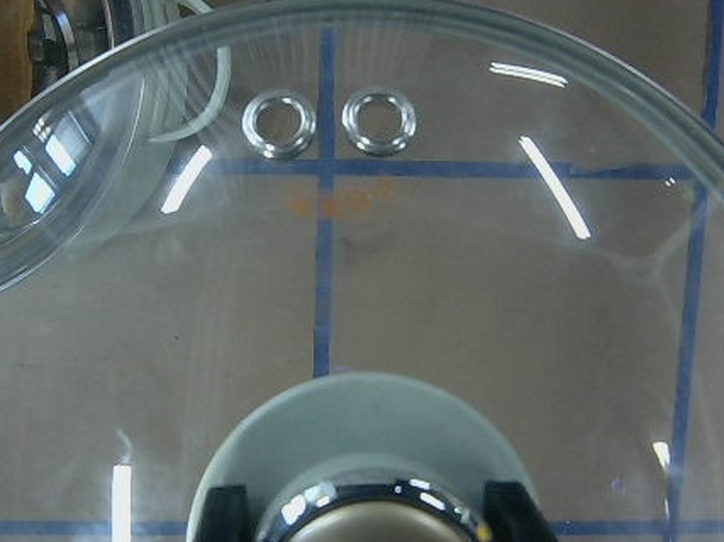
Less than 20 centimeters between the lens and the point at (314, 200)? Nope
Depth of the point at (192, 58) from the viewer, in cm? 21.1
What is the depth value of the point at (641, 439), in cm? 51.7
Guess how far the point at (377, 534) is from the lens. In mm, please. 132
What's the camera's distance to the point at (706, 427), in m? 0.504
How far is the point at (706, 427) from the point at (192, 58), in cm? 42.1
